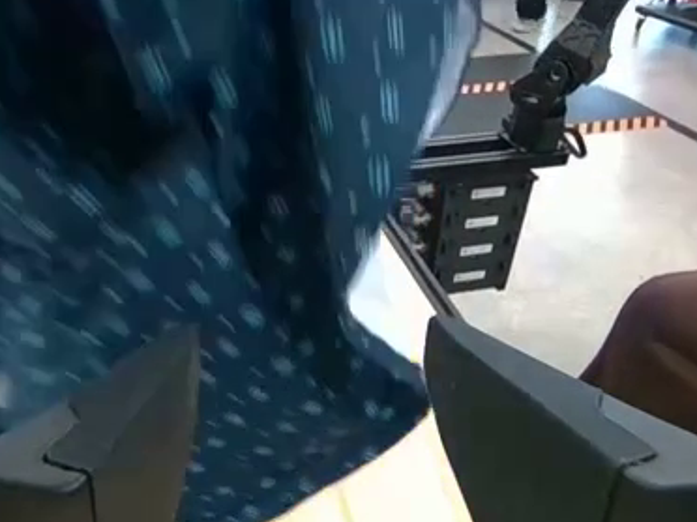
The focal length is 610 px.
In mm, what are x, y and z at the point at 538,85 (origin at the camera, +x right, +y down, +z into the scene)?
(242, -228, 816)

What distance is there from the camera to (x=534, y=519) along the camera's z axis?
0.077 meters

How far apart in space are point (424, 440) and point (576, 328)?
5.126 feet

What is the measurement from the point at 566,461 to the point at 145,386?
0.049 meters

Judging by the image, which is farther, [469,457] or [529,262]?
[529,262]

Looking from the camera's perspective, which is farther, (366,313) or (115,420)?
(366,313)

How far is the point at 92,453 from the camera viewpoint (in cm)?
5.8

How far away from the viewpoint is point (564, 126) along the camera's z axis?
85.2 centimetres

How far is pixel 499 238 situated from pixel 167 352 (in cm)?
84.9

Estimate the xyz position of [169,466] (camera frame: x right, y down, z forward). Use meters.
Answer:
(-0.024, 0.028, 0.081)

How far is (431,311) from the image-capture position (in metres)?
0.596

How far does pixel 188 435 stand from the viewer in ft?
0.300

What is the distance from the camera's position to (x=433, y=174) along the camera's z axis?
818mm

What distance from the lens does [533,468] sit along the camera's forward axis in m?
0.076

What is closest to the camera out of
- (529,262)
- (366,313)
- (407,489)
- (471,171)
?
(407,489)

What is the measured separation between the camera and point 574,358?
1.794 meters

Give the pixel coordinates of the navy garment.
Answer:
(186,180)

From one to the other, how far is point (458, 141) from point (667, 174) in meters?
2.313
